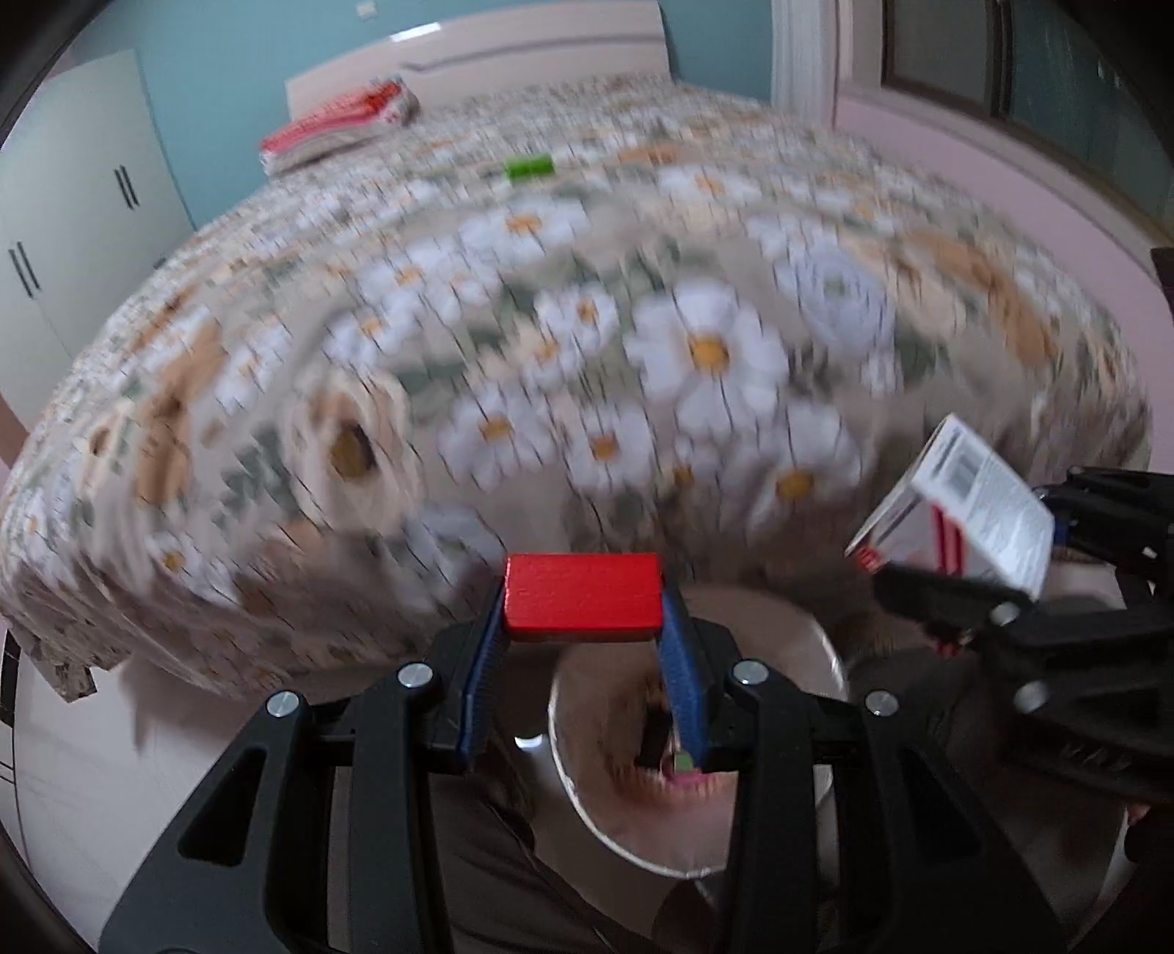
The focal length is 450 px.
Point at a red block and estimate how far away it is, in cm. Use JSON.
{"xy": [580, 597], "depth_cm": 10.6}
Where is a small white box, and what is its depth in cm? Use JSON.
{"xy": [960, 514], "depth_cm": 7.9}
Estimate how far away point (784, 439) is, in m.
0.189
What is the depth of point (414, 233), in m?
0.277
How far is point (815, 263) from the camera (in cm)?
19.6
